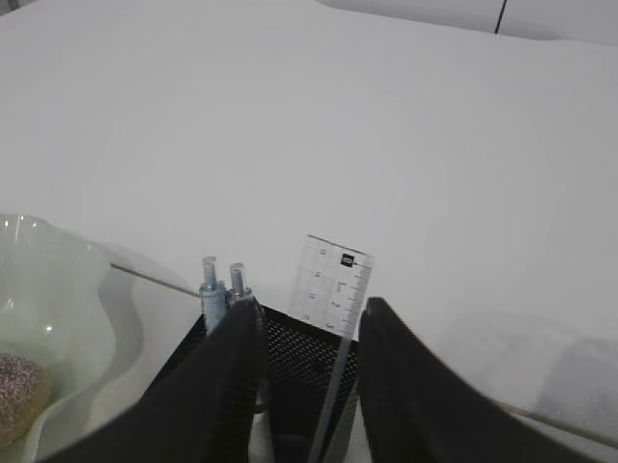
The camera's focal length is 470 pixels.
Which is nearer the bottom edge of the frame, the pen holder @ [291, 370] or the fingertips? The pen holder @ [291, 370] is closer to the bottom edge than the fingertips.
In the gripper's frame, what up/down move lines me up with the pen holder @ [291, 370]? Go 7.5 centimetres down.
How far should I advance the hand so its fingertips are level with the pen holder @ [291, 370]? Close to 6.0 centimetres.
